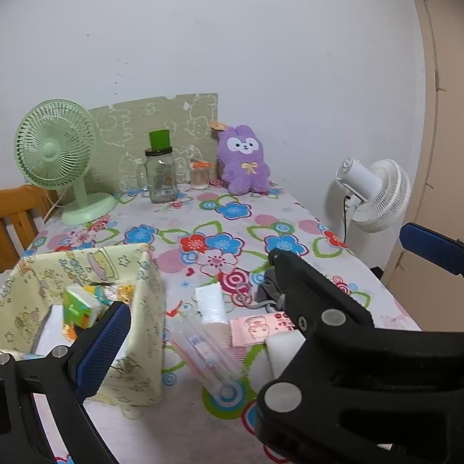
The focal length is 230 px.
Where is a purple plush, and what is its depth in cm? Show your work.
Pixel: (245, 172)
Endpoints: (222, 165), (263, 156)
Apparent size = √((263 - 222)² + (165 - 156)²) = 42 px
Physical size ≈ 11.7 cm
Depth = focal length · physical size / apparent size = 230 · 11.7 / 42 = 64.1 cm
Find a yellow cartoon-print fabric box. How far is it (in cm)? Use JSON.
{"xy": [35, 284], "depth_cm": 24.0}
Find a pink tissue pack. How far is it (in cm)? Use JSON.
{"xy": [251, 329], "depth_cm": 25.4}
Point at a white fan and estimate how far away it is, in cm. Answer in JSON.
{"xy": [380, 189], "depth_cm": 63.5}
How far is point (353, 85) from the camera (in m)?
0.620
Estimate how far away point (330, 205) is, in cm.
89.0
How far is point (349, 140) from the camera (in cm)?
74.7
